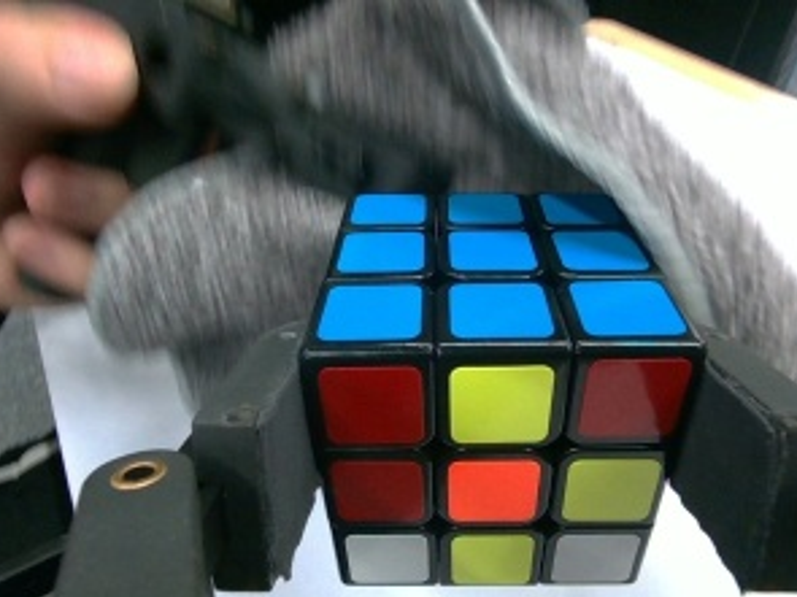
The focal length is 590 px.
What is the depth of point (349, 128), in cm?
14.2
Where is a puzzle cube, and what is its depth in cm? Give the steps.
Pixel: (498, 393)
Opposite edges: (306, 390), (690, 390)
Size in pixels = 690 − 306 = 384 px
Physical size ≈ 5.2 cm
Distance = focal length × physical size ÷ size in pixels = 590 × 5.2 ÷ 384 = 8.0 cm
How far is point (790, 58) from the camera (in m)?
1.357
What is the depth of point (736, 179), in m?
0.385
